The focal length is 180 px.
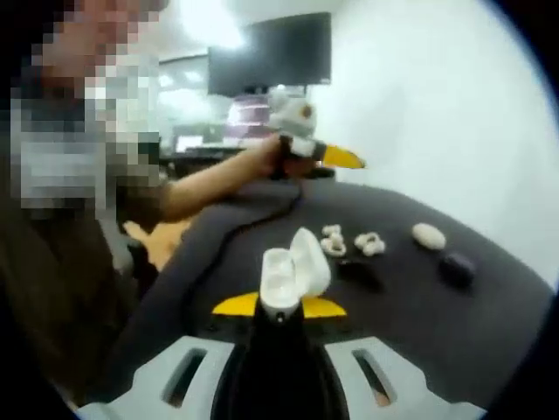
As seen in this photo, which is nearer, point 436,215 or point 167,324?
point 167,324

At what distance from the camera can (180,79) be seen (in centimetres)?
185.8

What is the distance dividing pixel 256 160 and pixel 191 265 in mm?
223

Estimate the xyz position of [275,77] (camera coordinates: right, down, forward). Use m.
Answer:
(-0.015, -0.532, 0.604)

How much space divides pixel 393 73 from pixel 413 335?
101.3 centimetres

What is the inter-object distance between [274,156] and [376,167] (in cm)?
75.8

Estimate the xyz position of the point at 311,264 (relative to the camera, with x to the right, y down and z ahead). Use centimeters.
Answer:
(1.7, 2.8, 9.2)

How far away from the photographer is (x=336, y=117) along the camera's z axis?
123.8 cm

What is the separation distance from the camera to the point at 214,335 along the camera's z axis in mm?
61

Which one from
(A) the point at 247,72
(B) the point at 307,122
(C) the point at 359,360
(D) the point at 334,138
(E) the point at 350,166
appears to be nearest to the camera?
(C) the point at 359,360

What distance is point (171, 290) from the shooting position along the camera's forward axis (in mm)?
116

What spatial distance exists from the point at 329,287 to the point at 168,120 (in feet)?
9.028

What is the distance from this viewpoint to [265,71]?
607 millimetres

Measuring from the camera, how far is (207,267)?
0.152 m

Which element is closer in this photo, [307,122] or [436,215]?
[307,122]

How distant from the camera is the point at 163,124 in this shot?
1994 millimetres

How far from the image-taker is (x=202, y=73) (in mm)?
1891

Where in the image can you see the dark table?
[489,306]
